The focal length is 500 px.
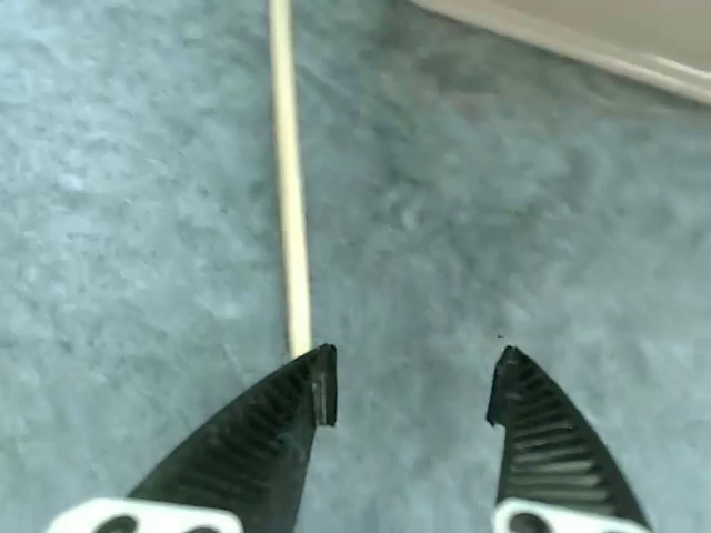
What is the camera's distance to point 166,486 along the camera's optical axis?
0.259 ft

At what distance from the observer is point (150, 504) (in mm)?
75

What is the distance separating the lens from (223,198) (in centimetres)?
14.2

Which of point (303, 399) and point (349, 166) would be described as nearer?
point (303, 399)

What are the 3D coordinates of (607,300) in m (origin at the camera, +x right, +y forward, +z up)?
(0.065, 0.136, -0.009)

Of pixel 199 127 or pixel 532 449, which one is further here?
pixel 199 127

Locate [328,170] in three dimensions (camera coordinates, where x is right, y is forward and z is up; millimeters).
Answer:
(-11, 141, 27)

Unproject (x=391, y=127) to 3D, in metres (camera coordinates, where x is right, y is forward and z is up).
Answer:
(0.007, 0.140, 0.039)

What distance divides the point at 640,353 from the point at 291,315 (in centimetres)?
9.5

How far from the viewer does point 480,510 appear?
135 millimetres

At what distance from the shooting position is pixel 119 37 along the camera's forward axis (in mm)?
144

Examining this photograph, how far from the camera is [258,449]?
90 mm

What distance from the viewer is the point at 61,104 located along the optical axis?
144 millimetres

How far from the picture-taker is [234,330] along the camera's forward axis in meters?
0.140

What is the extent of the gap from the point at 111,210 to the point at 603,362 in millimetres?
142

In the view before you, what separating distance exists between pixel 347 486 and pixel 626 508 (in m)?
0.078

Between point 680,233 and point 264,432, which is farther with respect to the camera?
point 680,233

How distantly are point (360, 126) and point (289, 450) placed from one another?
0.291ft

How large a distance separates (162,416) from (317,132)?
9.0 centimetres

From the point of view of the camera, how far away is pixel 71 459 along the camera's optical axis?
0.459 feet
